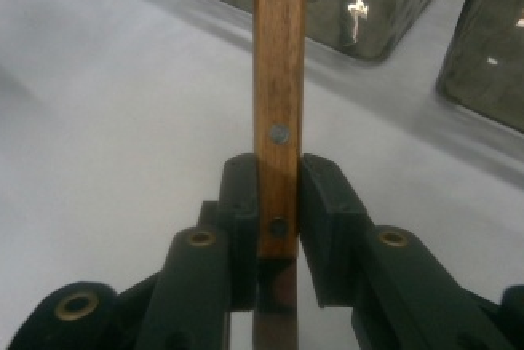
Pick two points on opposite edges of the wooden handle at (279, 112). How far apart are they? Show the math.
Actual size ≈ 1.2 cm
Edge pixels: (254, 112), (301, 112)
Size in the image = 301 − 254 = 47 px
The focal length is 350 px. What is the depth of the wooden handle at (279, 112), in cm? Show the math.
Distance = focal length × actual size ÷ size in the image = 350 × 1.2 ÷ 47 = 8.9 cm
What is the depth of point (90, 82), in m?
0.232
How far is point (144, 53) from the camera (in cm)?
23.2
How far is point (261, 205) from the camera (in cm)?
9.0
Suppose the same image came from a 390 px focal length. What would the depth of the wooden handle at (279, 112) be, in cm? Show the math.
Distance = focal length × actual size ÷ size in the image = 390 × 1.2 ÷ 47 = 10.0 cm
